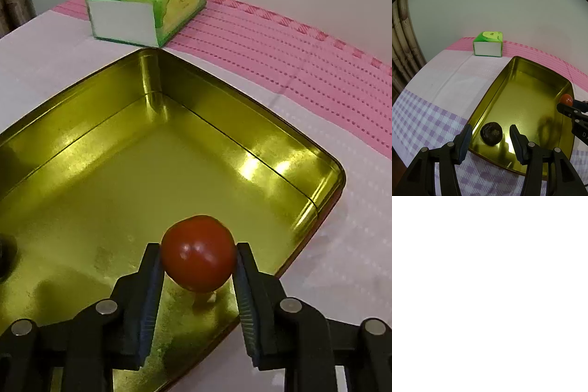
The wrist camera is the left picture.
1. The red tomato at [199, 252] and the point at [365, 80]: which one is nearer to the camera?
The red tomato at [199, 252] is in front.
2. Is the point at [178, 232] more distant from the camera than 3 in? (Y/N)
Y
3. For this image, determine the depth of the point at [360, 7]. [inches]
9.5 in or so.
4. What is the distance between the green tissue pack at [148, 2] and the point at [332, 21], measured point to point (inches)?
The distance is about 8.9 in.
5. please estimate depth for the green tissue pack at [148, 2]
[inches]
It's about 9.2 in away.
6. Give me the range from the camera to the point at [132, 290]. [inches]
Depth: 3.5 in.
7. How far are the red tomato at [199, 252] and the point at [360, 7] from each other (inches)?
Around 13.2 in.
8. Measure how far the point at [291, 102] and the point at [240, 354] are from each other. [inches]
That's roughly 8.0 in.
